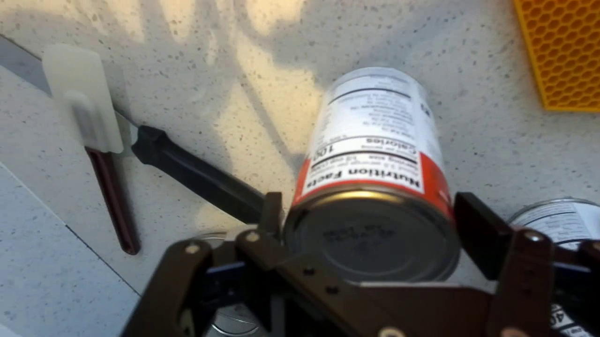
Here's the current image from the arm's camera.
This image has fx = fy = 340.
[request] Which has the larger depth value, the red-and-white can at (382, 126) or the black-handled knife at (201, 179)?
[reply] the black-handled knife
[request] The spot at (207, 71) vs the spot at (571, 29): is the first one nearer the camera?
[reply] no
[request] Who's farther from the camera here, the spot at (231, 267) or the white spatula at (82, 94)?
[reply] the white spatula at (82, 94)
[request] More than 660 mm between the camera and the spot at (154, 199)?
[reply] no
[request] need distance the black-handled knife at (201, 179) to the red-and-white can at (382, 126)
A rough figure will do.
[reply] 169 mm
[request] dist the spot at (366, 163) to the white spatula at (82, 94)? A rough figure will do.
[reply] 220 mm
